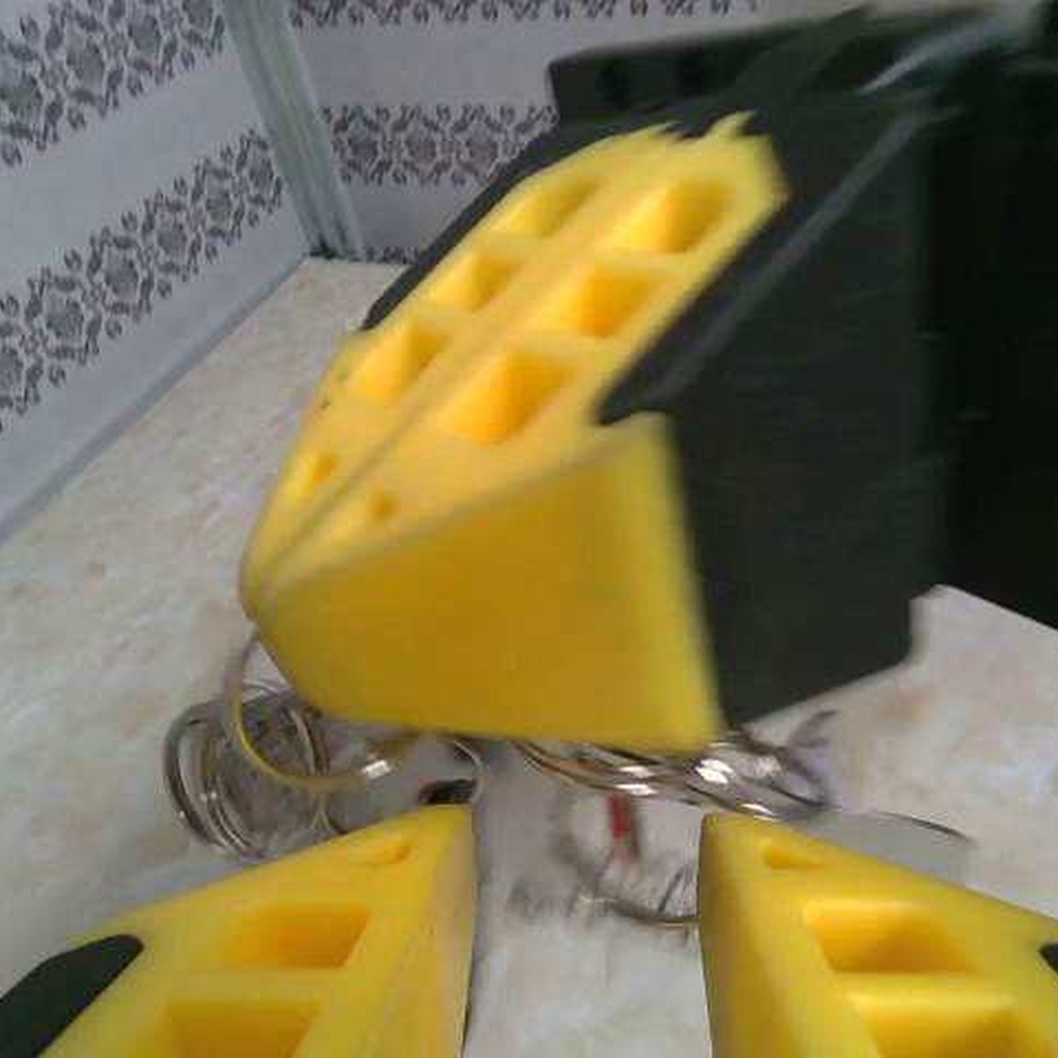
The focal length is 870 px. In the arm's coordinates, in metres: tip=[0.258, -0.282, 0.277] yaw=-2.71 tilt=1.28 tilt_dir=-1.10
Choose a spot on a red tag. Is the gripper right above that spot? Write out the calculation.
Red tag: at (618, 829)
Going straight down, the gripper lands at: (587, 852)
Offset right in the image ~ -0.017 m, ignoring height (the point only appears right of the landing spot because of the viewpoint)
Offset up in the image ~ 0.141 m
Image right, in the arm's axes = (cos(yaw), sin(yaw)) = (cos(-2.71), sin(-2.71)) = (-0.908, -0.418)
Image up, in the arm's axes = (-sin(yaw), cos(yaw)) = (0.418, -0.908)
Move = offset right * image right + offset up * image up = -0.017 * (-0.908, -0.418) + 0.141 * (0.418, -0.908) = (0.074, -0.121) m
Target = tip + move = (0.258, -0.282) + (0.074, -0.121) = (0.332, -0.403) m
Length of the move = sqrt(0.074**2 + (-0.121)**2) = 0.142 m
Lined up (within 0.02 m)? 0.142 >= 0.02, so no
